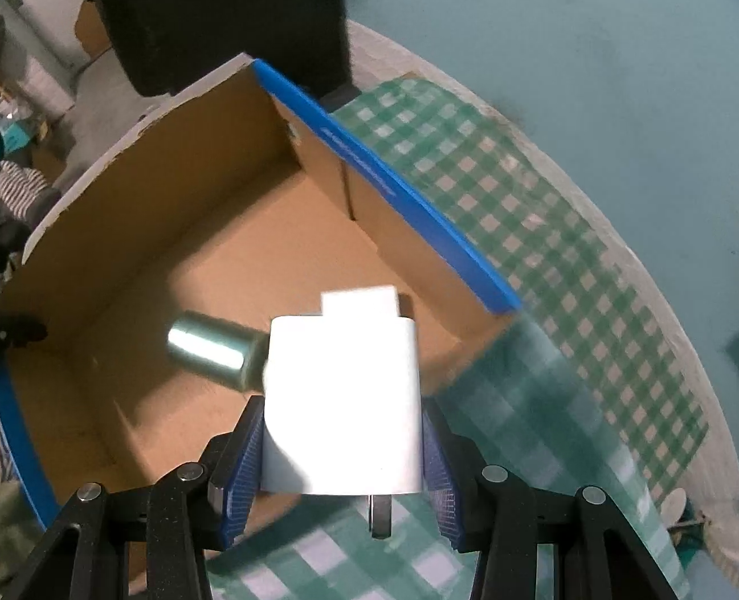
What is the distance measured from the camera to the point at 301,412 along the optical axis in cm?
10.3

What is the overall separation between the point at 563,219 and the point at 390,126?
0.412 m

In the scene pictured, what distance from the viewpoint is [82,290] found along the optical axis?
0.220 m

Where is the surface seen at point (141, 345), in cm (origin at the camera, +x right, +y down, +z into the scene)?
(-19.1, 3.7, 25.0)

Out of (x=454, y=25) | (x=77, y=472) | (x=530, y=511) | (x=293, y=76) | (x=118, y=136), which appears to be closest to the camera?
(x=530, y=511)

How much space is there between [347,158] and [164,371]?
0.700 feet

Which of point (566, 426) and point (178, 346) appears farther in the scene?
point (566, 426)

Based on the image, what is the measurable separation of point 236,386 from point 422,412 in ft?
0.471

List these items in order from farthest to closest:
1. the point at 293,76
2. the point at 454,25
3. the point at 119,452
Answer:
1. the point at 293,76
2. the point at 454,25
3. the point at 119,452

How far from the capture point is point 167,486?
62mm

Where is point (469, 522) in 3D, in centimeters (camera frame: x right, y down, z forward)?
(2.3, 4.7, 6.3)

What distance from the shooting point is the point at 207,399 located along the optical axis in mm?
239

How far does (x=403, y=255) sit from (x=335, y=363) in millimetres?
127

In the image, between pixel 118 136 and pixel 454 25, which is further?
pixel 118 136

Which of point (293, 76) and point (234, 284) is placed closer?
point (234, 284)

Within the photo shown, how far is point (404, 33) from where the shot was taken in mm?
658

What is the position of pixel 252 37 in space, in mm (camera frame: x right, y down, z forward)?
(-259, -628, 630)

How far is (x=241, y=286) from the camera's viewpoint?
26.1 cm

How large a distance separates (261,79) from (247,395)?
8.85 inches

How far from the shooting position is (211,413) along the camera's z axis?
236 millimetres

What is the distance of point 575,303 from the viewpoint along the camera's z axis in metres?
0.584

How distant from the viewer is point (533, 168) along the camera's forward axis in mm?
650

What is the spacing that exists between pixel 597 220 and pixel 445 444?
27.60 inches
